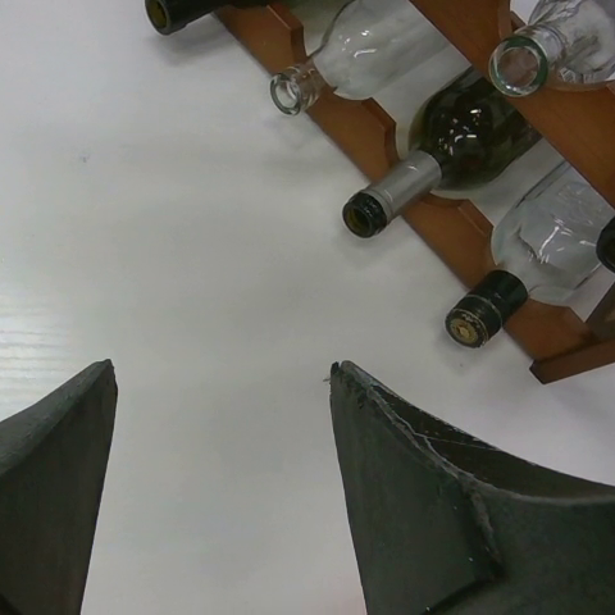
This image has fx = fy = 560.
Point to a rack, then give the depth in centimeters. 584,130, 27.8 cm
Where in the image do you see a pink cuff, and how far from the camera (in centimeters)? This photo doesn't show any pink cuff.
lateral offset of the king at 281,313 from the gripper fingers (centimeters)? This photo doesn't show any king.
